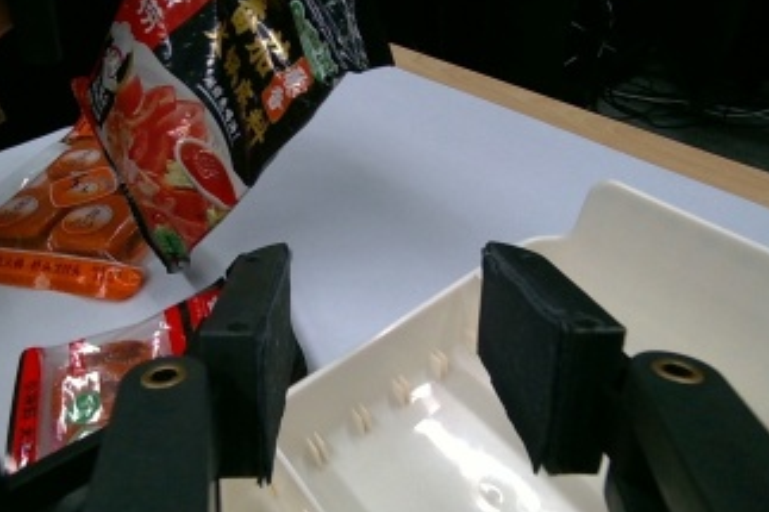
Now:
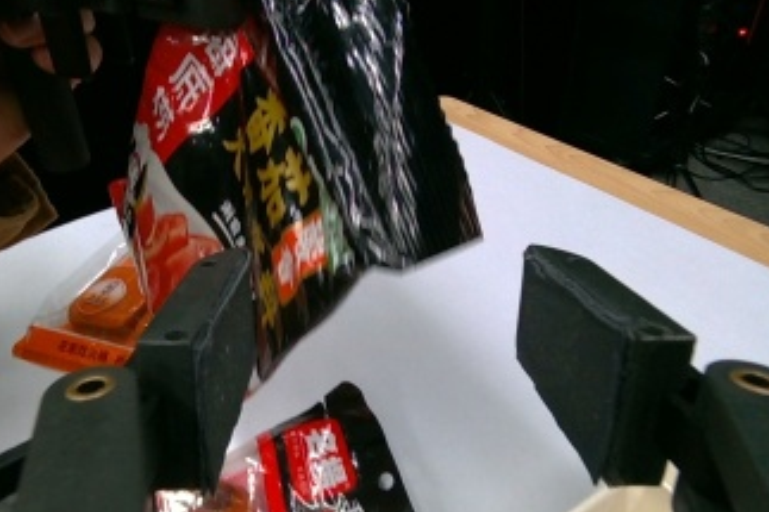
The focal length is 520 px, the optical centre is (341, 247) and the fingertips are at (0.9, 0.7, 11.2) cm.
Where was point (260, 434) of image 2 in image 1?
[167, 304]
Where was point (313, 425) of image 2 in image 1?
[214, 293]
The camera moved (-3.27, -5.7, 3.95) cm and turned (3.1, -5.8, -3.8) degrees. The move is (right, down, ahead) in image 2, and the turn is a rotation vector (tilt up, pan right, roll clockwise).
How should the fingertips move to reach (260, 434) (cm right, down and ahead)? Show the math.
Match in image 1: (167, 304)
Lens distortion: small
Corrected for the turn = (167, 304) rotated by (-3.1, 5.8, 3.8) degrees = (219, 321)
Parallax in y = 321 - 434 = -113 px
Pixels from centre = 321 - 247 = 74 px
Depth = (focal length * move down - pixels from centre * move ahead) / parallax = (520 * (-5.7) - 74 * 3.95) / (-113) = (-2964 - 292.3) / (-113) = -3256.3 / (-113) = 28.8 cm
Right of the camera = (x - centre x) * depth / focal length = (260 - 341) * 28.8 / 520 = -4.5 cm
Down from the camera = (y - centre y) * depth / focal length = (434 - 247) * 28.8 / 520 = 10.4 cm
From the fingertips = (right, down, depth) - fingertips = (-4.5, 10.4, 28.8) - (0.9, 0.7, 11.2) = (-5.4, 9.7, 17.6) cm
If I closed now, would that point be between the fingertips? no
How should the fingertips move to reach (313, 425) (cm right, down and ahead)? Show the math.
Match in image 1: (214, 293)
Lens distortion: small
Corrected for the turn = (214, 293) rotated by (-3.1, 5.8, 3.8) degrees = (264, 314)
Parallax in y = 314 - 425 = -111 px
Pixels from centre = 314 - 247 = 67 px
Depth = (focal length * move down - pixels from centre * move ahead) / parallax = (520 * (-5.7) - 67 * 3.95) / (-111) = (-2964 - 264.65) / (-111) = -3228.65 / (-111) = 29.1 cm
Right of the camera = (x - centre x) * depth / focal length = (313 - 341) * 29.1 / 520 = -1.6 cm
Down from the camera = (y - centre y) * depth / focal length = (425 - 247) * 29.1 / 520 = 10.0 cm
From the fingertips = (right, down, depth) - fingertips = (-1.6, 10.0, 29.1) - (0.9, 0.7, 11.2) = (-2.5, 9.3, 17.9) cm
If I closed now, would that point be between the fingertips? no
